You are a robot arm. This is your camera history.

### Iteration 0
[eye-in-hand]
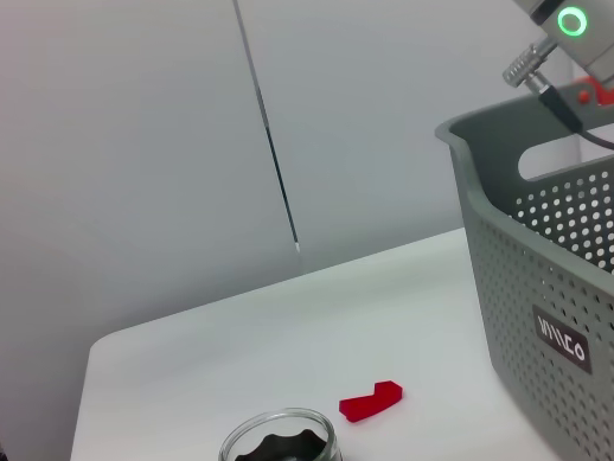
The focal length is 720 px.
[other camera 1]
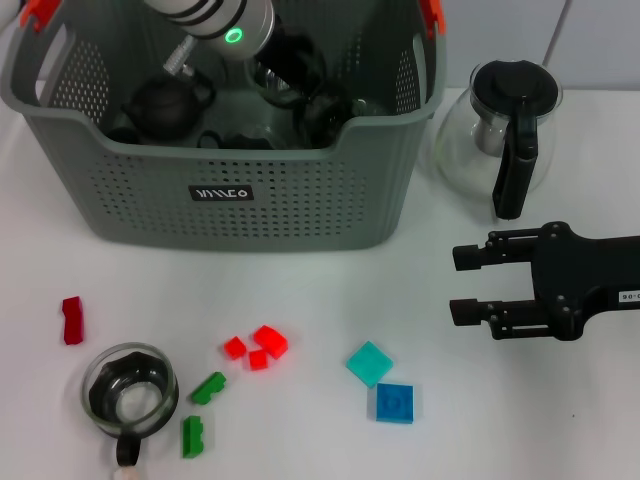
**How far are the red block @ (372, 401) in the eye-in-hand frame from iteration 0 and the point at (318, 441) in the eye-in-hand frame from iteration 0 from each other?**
approx. 0.080 m


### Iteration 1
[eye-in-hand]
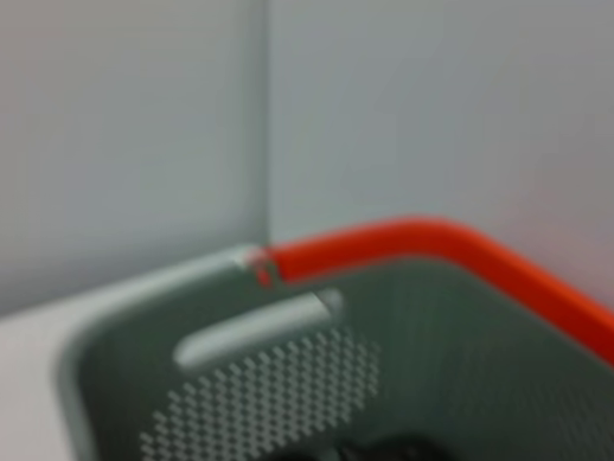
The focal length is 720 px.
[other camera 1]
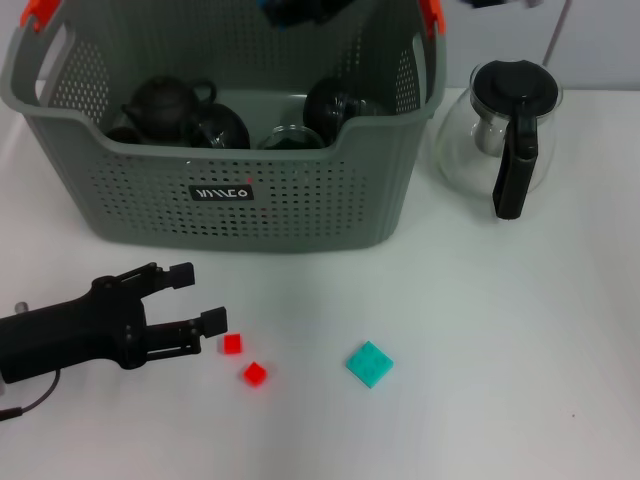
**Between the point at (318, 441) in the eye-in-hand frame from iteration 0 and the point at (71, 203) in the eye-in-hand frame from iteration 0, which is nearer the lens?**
the point at (318, 441) in the eye-in-hand frame from iteration 0

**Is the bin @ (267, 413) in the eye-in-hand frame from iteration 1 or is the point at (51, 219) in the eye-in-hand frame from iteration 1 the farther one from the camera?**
the point at (51, 219) in the eye-in-hand frame from iteration 1

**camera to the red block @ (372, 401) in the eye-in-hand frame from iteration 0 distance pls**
approx. 0.540 m

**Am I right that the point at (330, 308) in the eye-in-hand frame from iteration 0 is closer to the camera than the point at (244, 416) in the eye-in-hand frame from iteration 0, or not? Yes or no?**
no

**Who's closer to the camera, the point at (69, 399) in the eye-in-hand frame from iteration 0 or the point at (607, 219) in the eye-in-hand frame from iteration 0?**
the point at (607, 219) in the eye-in-hand frame from iteration 0

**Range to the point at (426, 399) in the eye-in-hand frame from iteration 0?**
approx. 0.531 m

